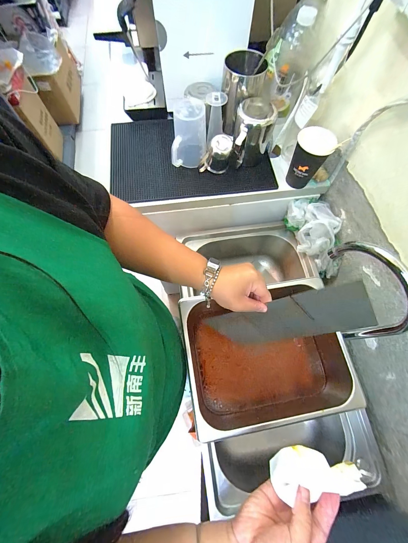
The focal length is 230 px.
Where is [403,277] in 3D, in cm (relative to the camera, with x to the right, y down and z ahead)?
(30.7, 0.9, 35.6)

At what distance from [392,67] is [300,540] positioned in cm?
74.6

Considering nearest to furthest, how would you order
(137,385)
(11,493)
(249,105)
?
(11,493) < (137,385) < (249,105)

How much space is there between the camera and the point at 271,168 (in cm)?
70.2

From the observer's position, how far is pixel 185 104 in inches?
22.21

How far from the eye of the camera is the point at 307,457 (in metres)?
0.281

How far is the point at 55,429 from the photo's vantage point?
13.5 cm

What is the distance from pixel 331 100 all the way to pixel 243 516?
826mm

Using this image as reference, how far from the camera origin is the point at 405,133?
0.438 meters

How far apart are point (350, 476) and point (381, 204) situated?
1.653ft

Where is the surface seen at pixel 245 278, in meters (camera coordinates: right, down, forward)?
(0.063, 0.010, 0.348)

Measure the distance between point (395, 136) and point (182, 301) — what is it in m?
0.541

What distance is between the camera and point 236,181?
76.9 cm

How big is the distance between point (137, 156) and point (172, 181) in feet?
0.446

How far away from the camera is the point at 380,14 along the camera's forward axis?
418 millimetres

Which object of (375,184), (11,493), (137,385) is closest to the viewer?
(11,493)

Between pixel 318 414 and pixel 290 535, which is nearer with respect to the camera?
pixel 290 535

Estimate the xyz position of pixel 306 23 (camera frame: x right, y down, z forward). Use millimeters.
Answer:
(240, -584, 543)

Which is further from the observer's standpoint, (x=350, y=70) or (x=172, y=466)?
(x=172, y=466)

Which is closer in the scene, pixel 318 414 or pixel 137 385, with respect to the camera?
pixel 137 385

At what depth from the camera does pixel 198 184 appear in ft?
2.652

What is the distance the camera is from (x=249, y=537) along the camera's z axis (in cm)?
23.9

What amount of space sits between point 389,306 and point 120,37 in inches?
41.42
